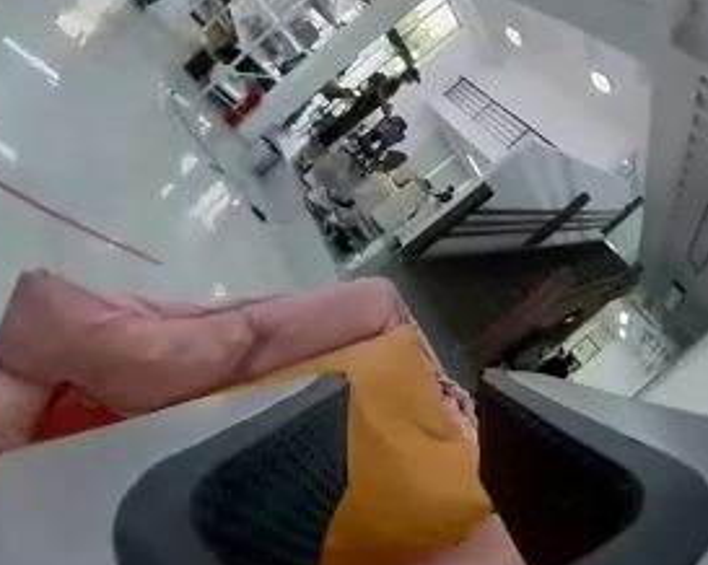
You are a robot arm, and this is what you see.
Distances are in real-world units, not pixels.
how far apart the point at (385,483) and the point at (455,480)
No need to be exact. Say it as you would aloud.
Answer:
Four inches.
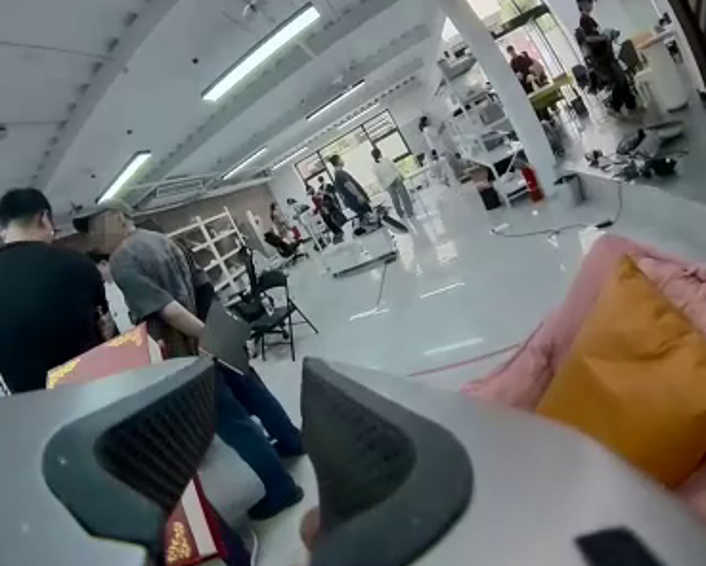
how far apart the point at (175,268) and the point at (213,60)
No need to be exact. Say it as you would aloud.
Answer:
Eighty-nine inches.
